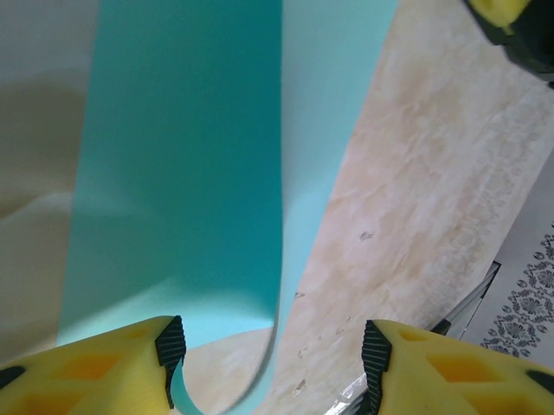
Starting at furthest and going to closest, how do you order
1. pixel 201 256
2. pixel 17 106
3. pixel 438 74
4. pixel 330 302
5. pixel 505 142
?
pixel 505 142 > pixel 330 302 > pixel 438 74 > pixel 201 256 > pixel 17 106

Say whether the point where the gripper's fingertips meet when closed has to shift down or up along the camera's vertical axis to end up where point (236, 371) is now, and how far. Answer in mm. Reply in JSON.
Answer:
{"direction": "down", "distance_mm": 42}

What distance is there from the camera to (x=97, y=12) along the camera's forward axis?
66mm

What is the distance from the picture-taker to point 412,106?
161 millimetres

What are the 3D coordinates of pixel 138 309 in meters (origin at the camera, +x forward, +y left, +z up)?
(0.105, 0.041, -0.031)

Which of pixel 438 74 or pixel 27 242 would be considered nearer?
pixel 27 242

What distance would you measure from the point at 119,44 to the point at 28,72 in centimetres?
1.8

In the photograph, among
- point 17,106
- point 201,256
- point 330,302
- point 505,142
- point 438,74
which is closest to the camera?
point 17,106

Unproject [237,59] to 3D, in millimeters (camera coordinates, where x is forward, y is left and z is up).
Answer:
(90, 9, 40)

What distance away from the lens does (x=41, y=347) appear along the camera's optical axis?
0.089 m

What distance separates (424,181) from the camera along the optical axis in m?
0.210

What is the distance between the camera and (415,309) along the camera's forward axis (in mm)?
339

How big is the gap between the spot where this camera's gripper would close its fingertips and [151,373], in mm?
34

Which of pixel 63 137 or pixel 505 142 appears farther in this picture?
pixel 505 142

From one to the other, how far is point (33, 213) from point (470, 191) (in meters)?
0.305

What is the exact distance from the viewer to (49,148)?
70mm

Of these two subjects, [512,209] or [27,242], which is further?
[512,209]

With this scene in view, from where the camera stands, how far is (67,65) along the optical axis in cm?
6.6

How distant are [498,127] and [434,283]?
0.521ft

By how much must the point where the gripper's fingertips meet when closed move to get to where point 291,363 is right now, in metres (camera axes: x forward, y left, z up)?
(0.103, -0.011, -0.055)

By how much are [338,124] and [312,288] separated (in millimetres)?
85

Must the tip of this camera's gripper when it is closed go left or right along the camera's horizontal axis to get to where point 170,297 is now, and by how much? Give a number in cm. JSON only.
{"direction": "left", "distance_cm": 3.4}

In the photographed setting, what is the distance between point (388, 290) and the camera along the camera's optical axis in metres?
0.254

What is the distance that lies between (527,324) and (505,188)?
0.363 meters

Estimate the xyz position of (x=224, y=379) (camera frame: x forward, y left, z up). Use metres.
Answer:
(0.157, 0.022, -0.079)

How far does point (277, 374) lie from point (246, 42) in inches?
6.75

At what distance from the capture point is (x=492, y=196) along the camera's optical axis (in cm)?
34.7
